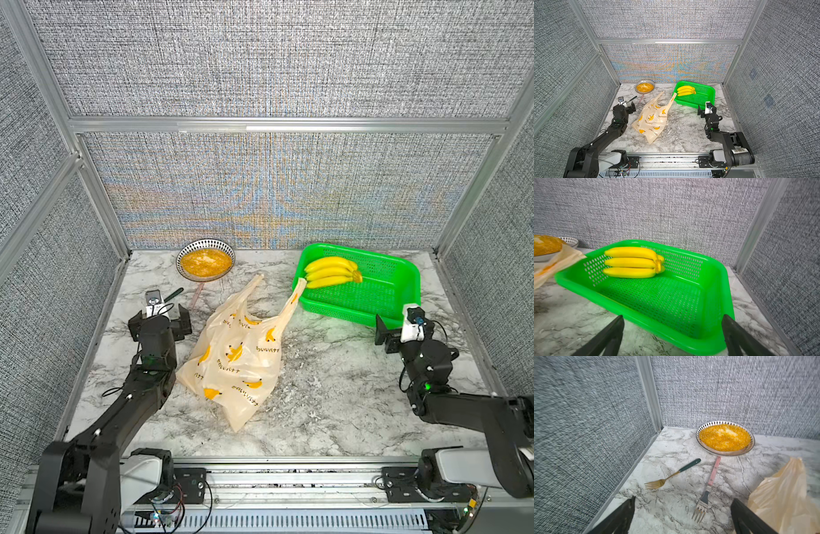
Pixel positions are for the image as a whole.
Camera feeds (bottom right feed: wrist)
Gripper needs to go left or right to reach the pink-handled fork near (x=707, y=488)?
right
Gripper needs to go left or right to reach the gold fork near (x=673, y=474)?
left
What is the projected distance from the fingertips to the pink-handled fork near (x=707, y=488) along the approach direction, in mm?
about 130 millimetres
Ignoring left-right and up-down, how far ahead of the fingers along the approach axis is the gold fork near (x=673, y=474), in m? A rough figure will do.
about 0.18 metres
